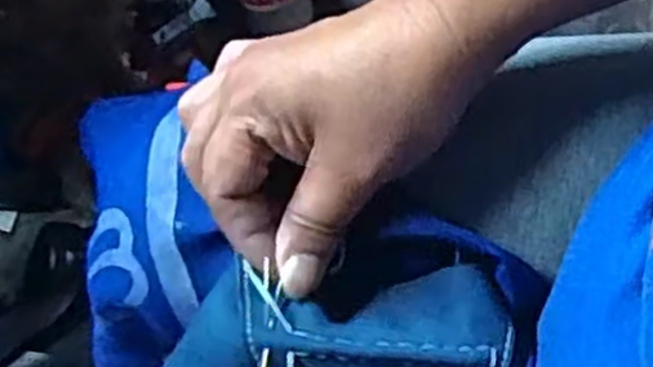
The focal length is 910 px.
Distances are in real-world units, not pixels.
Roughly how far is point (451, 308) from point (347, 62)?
0.323ft

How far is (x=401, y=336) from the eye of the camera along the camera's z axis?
32.9cm

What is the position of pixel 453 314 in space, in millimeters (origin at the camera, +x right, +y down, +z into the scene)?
(47, 48, 335)

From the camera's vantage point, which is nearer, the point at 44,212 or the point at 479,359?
the point at 479,359

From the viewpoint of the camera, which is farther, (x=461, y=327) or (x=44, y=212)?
(x=44, y=212)

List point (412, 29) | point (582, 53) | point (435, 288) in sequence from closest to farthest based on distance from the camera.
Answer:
point (412, 29)
point (435, 288)
point (582, 53)

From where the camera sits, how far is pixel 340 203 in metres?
0.325

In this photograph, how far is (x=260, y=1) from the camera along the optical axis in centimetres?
78.1

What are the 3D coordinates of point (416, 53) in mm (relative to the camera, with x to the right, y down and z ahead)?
(30, -44, 308)

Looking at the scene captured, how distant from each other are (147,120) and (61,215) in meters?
0.454

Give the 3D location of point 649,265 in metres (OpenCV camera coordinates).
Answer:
(0.088, 0.022, 0.241)

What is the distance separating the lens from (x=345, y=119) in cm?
31.4

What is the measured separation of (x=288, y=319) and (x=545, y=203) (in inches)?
4.21

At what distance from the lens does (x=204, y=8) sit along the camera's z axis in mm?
813

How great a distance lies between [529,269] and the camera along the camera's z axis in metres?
0.347

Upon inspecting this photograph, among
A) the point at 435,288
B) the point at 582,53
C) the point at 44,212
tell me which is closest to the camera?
the point at 435,288

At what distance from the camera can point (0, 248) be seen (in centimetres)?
85.0

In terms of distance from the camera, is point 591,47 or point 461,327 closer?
point 461,327

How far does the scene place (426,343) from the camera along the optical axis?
32.6 cm

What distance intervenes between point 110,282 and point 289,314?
0.114 metres

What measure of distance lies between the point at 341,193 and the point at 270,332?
0.181 ft

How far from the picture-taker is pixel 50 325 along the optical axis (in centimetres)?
67.4

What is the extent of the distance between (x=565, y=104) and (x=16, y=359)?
45.1 centimetres
